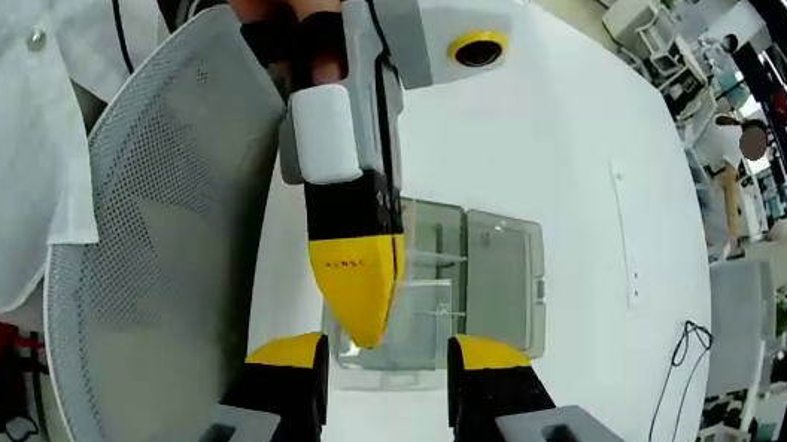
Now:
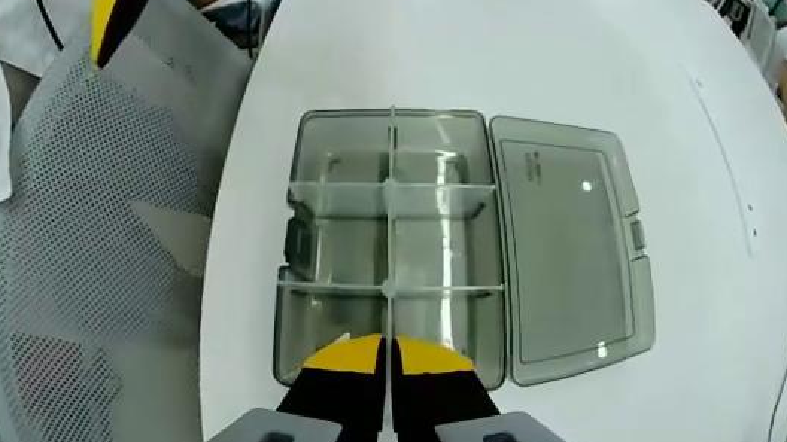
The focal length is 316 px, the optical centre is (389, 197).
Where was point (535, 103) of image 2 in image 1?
[490, 189]
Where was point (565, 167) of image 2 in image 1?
[503, 242]
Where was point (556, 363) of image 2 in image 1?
hidden
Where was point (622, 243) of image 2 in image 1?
[529, 293]
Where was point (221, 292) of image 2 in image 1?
[267, 305]
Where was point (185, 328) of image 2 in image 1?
[232, 332]
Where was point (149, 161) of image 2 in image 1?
[210, 196]
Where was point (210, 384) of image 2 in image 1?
hidden
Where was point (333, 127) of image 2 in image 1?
hidden
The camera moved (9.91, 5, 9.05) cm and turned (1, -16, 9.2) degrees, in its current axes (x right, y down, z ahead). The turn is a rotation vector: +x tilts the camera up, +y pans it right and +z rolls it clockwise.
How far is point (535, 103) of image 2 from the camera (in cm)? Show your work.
Match in image 1: (490, 189)
Lens distortion: too large to triangulate
Depth by eye ~ 24.4 cm
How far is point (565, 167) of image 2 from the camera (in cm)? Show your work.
Match in image 1: (503, 242)
Lens distortion: too large to triangulate
Depth by eye ~ 19.2 cm
